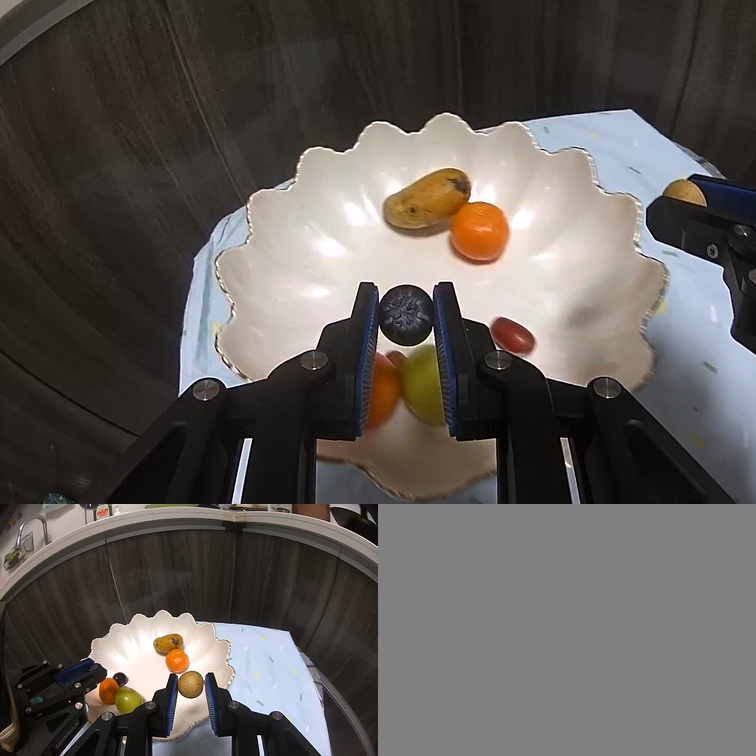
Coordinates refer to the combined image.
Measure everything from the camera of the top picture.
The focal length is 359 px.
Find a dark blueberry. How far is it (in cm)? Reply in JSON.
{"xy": [406, 314], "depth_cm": 11.5}
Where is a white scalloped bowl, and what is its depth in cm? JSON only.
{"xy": [578, 213], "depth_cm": 25.4}
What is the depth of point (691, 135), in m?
0.381
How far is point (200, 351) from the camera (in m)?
0.223
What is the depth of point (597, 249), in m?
0.231
